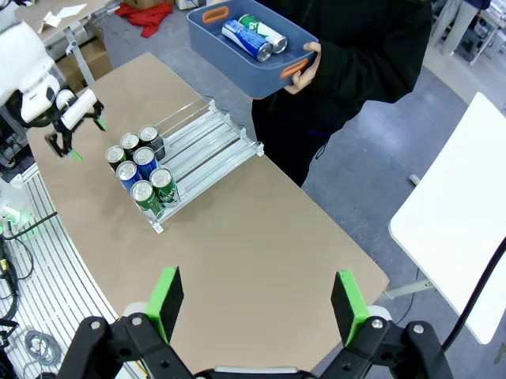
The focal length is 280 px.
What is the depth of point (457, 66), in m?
2.673
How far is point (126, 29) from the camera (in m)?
2.382
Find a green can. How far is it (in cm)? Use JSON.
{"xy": [160, 178], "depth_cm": 62.1}
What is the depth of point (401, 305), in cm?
151.5
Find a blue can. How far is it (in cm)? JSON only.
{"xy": [248, 39], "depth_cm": 58.4}
